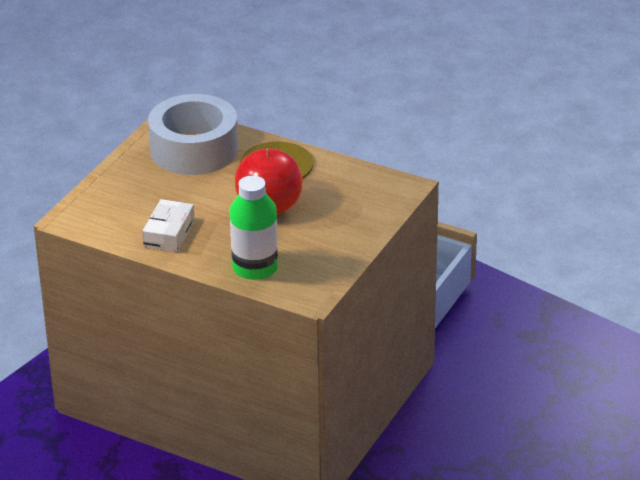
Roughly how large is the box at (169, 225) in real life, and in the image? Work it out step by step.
Physical size ≈ 5.1 cm
Edge pixels: (147, 222), (189, 229)
Apparent size = √((189 − 147)² + (229 − 222)²) = 43 px
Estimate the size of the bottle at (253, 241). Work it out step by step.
Physical size ≈ 12.5 cm
Edge pixels: (251, 176), (255, 279)
Apparent size = √((255 − 251)² + (279 − 176)²) = 103 px
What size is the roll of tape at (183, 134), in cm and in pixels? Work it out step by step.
Physical size ≈ 10.9 cm
Edge pixels: (149, 134), (237, 134)
Apparent size = 237 − 149 = 88 px
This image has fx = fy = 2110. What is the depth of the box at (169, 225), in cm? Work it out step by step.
Depth = focal length × physical size ÷ apparent size = 2110 × 5.1 ÷ 43 = 250.3 cm
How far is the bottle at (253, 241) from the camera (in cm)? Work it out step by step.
Depth = focal length × physical size ÷ apparent size = 2110 × 12.5 ÷ 103 = 256.1 cm
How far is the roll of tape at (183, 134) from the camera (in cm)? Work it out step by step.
Depth = focal length × physical size ÷ apparent size = 2110 × 10.9 ÷ 88 = 261.4 cm
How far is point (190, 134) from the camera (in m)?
2.68
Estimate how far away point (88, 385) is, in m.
2.64
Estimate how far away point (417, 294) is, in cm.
263.6
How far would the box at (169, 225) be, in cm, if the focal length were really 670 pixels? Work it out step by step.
Depth = focal length × physical size ÷ apparent size = 670 × 5.1 ÷ 43 = 79.5 cm
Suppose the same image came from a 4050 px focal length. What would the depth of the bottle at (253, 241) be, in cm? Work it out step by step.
Depth = focal length × physical size ÷ apparent size = 4050 × 12.5 ÷ 103 = 491.5 cm
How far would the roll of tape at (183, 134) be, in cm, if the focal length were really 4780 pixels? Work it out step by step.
Depth = focal length × physical size ÷ apparent size = 4780 × 10.9 ÷ 88 = 592.1 cm
